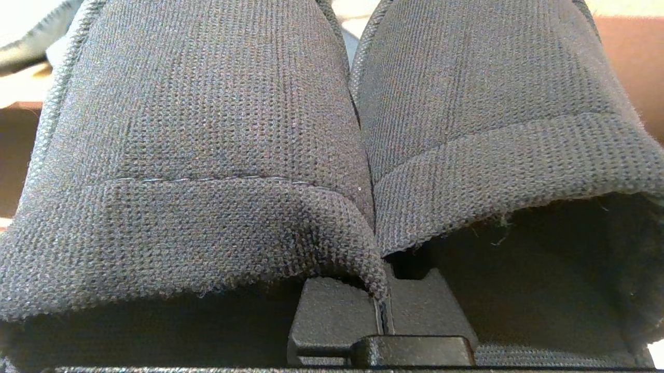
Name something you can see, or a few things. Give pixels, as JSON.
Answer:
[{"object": "slippers", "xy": [354, 130]}]

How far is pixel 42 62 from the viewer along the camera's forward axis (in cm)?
68.4
